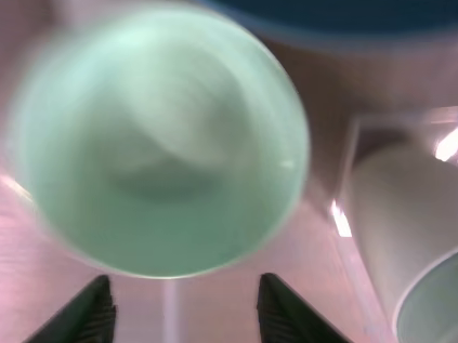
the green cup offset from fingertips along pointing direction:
4 in
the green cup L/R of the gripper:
left
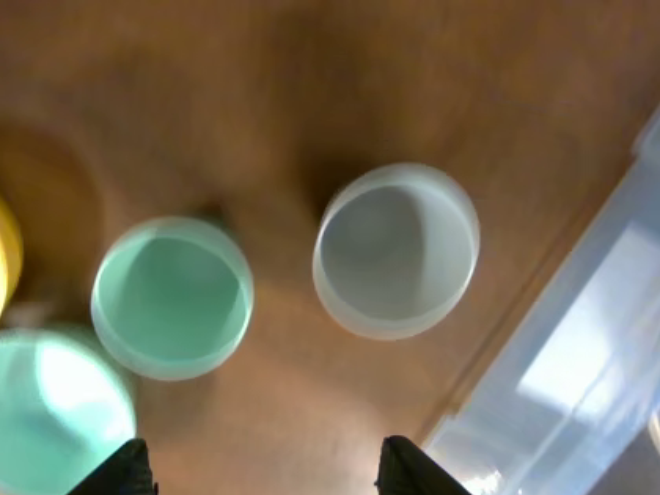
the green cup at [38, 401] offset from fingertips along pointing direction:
9 in
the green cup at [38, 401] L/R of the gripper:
left
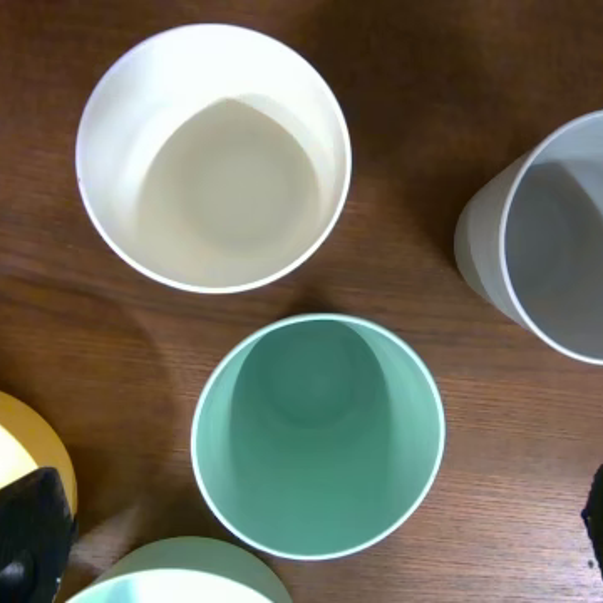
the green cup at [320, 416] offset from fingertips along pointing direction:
5 in
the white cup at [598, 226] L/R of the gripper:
right
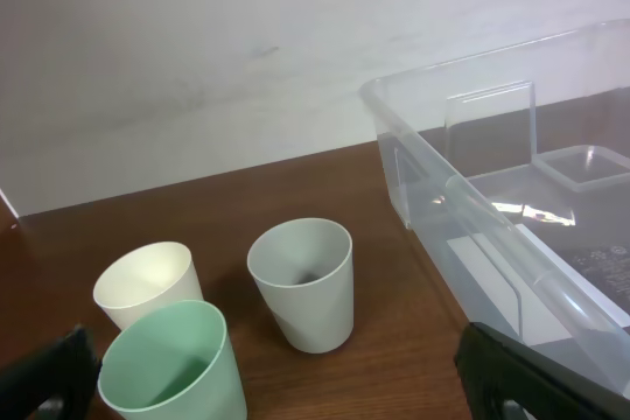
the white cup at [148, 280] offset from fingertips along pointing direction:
8 in
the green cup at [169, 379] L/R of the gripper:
left
